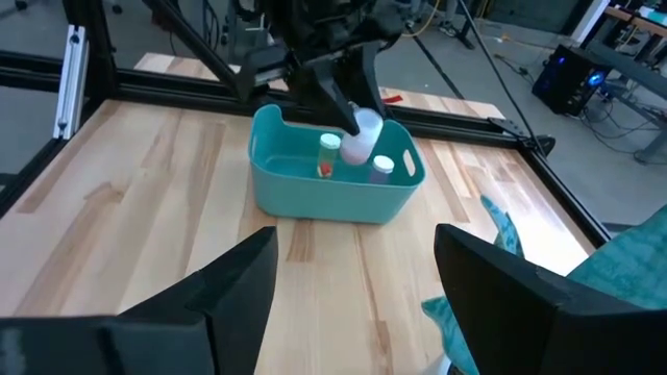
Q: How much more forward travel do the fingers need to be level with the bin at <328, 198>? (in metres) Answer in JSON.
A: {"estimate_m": 0.252}
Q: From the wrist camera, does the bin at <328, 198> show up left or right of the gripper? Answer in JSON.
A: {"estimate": "left"}
